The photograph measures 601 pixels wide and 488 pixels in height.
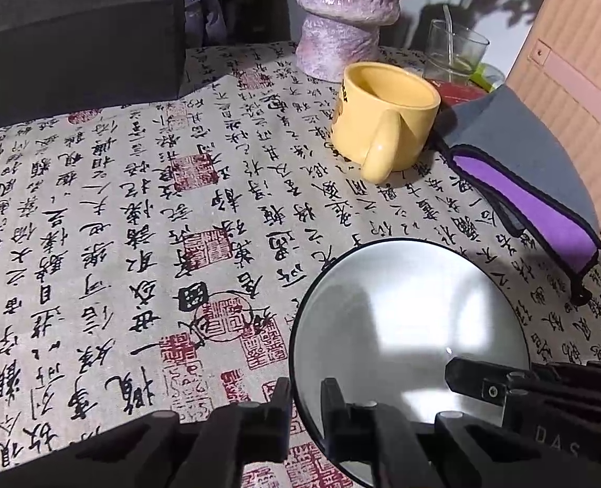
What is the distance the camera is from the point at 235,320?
0.847 ft

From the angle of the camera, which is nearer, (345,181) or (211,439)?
(211,439)

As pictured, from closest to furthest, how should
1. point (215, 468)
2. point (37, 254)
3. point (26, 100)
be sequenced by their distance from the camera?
point (215, 468)
point (37, 254)
point (26, 100)

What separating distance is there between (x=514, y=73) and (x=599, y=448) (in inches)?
20.33

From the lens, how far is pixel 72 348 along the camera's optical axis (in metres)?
0.226

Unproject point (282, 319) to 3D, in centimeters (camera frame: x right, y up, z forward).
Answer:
(-1.2, -5.1, 26.0)

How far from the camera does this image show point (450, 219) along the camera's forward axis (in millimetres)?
355

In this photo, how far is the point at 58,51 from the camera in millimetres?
346

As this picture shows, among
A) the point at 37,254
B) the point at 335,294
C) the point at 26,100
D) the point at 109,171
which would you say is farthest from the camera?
the point at 26,100

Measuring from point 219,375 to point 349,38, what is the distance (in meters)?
0.439

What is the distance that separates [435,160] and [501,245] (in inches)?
4.85

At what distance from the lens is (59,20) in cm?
31.9

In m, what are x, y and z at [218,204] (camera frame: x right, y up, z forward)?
(-0.069, 0.033, 0.323)

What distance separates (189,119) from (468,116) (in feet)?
1.016

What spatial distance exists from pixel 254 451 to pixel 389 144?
274 millimetres

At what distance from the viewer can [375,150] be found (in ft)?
1.038

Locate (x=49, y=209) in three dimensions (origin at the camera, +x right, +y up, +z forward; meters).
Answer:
(-0.227, 0.038, 0.303)

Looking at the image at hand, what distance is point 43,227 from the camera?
0.949ft

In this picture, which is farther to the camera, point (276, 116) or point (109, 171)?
point (276, 116)

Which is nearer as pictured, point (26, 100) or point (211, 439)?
point (211, 439)

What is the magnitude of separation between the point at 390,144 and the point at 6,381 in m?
0.344

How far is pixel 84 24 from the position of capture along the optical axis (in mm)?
333

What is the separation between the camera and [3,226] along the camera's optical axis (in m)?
0.286
